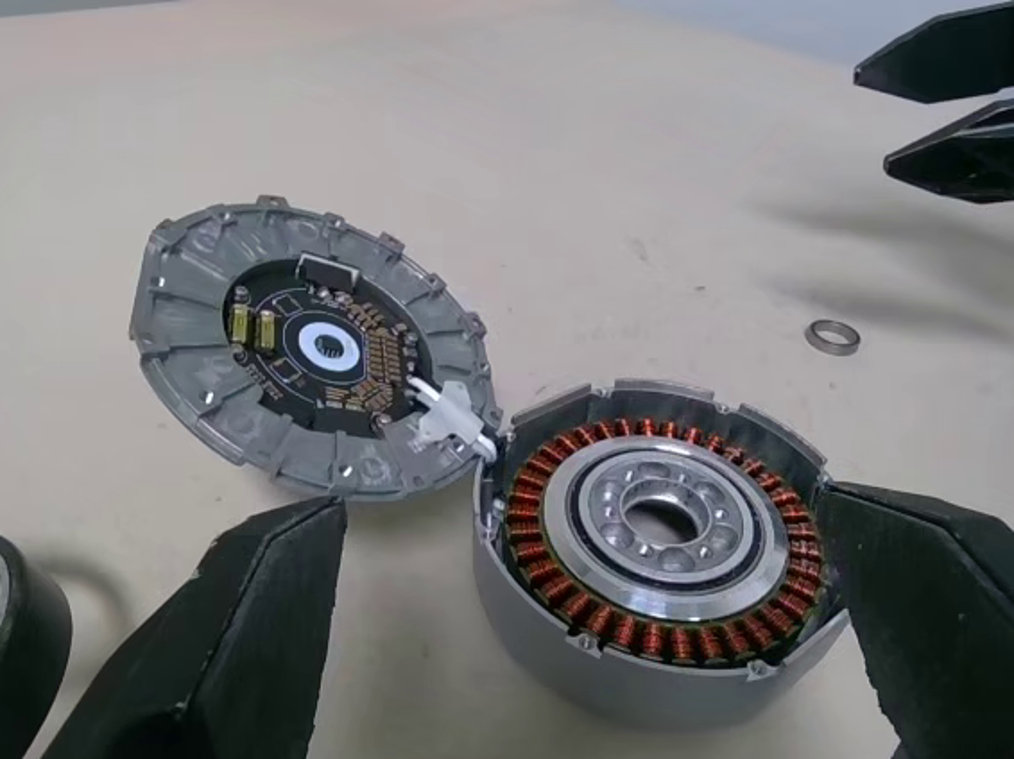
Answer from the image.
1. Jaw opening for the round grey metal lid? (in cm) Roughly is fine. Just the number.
8
